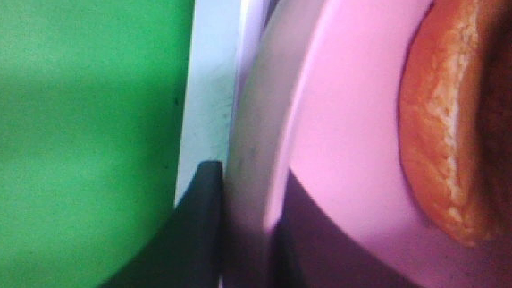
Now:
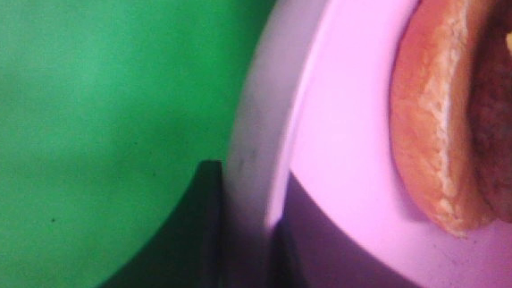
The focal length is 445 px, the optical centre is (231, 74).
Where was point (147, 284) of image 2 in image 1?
on the gripper
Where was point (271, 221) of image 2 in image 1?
moved
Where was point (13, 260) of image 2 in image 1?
out of view
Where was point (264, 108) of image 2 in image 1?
moved
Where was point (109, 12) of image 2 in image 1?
out of view
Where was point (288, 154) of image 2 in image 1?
moved
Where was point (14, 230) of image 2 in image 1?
out of view
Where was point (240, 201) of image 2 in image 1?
on the gripper
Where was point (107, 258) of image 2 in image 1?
out of view
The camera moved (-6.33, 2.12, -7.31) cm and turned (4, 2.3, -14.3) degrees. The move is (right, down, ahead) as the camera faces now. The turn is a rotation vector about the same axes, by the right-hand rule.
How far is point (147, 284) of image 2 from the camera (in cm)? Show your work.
Same point in image 1: it moves with the camera, so can't triangulate
Depth ~ 6.3 cm
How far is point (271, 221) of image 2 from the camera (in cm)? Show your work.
Same point in image 1: it moved, so can't triangulate
Depth ~ 8.6 cm
